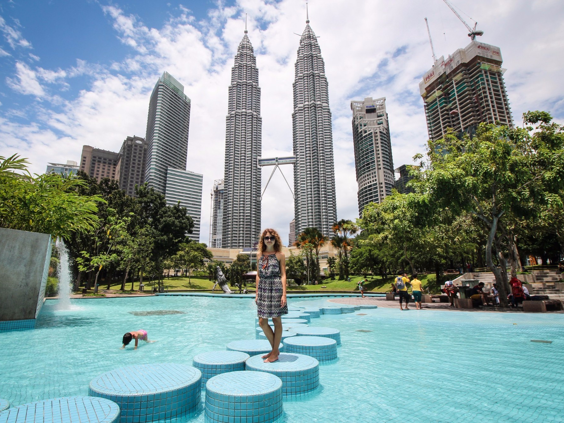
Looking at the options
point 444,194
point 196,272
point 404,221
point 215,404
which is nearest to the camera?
point 215,404

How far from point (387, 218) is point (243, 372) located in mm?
23294

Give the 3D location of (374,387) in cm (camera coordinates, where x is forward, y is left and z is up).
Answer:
(406, -130, -252)

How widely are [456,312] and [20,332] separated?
53.3 ft

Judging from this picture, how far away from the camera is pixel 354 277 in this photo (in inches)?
2005

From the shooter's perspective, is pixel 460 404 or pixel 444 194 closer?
pixel 460 404

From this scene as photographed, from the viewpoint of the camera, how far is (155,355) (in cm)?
594

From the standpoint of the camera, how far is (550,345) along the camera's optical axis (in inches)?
257

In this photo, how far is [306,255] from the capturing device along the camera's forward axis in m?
45.7

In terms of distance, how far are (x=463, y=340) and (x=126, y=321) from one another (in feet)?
37.6

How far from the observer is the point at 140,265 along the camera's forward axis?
2868 cm

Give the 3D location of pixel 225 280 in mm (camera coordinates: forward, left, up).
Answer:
(35447, 7298, -8908)

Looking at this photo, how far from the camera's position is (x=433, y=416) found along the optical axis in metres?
3.17

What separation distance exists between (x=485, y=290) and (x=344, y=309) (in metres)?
17.5

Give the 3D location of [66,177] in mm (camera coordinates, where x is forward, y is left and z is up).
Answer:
(10480, 8377, 1295)

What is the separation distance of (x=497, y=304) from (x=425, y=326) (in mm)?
8586

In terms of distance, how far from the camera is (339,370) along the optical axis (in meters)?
4.92

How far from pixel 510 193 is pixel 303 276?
141 ft

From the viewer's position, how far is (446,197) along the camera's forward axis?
1314cm

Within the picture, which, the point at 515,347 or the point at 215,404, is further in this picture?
the point at 515,347

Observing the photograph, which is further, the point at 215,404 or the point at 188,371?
the point at 188,371

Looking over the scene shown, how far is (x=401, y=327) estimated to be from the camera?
954cm

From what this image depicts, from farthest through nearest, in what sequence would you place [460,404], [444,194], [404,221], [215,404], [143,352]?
[404,221]
[444,194]
[143,352]
[460,404]
[215,404]
